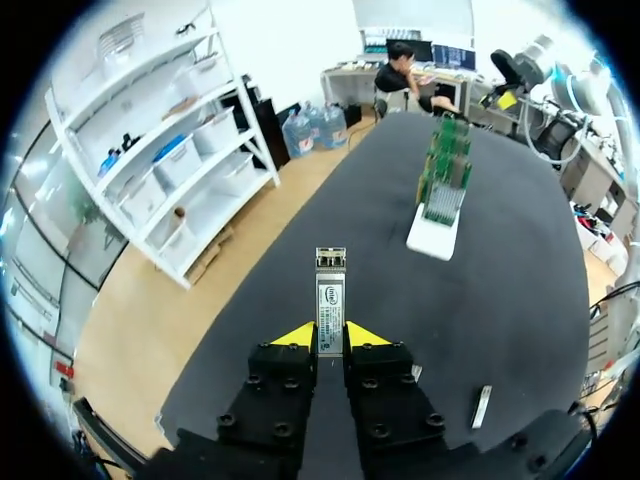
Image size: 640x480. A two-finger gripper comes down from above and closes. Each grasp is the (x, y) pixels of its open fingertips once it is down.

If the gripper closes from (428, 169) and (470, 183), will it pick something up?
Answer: No

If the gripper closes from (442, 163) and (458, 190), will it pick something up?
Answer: Yes

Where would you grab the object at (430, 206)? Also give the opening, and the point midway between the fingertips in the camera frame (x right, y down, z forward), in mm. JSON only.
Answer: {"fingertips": [[420, 167], [471, 182]], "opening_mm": 75, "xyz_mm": [156, -94, 240]}

